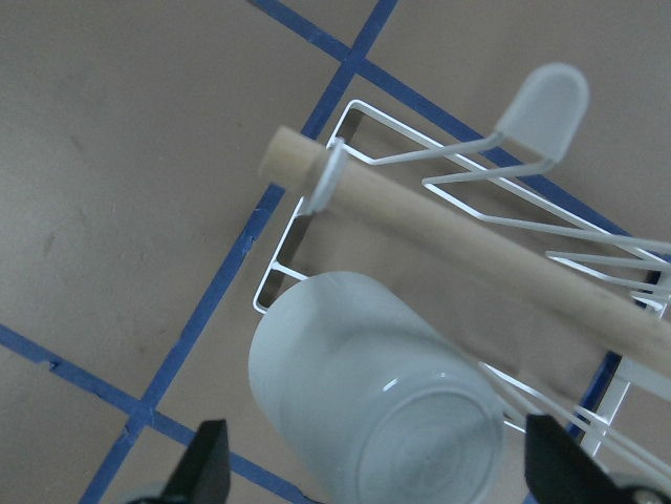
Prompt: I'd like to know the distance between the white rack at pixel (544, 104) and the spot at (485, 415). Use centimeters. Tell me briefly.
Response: Straight line: 8.8 centimetres.

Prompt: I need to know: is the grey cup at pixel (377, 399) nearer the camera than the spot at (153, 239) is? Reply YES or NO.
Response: YES

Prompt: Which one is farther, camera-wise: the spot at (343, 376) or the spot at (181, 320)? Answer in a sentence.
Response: My answer is the spot at (181, 320).

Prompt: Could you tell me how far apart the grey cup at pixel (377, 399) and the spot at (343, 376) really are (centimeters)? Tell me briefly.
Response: Around 1.5 centimetres, point to point.

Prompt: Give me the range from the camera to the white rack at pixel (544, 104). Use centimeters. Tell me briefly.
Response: Close to 13.2 centimetres.

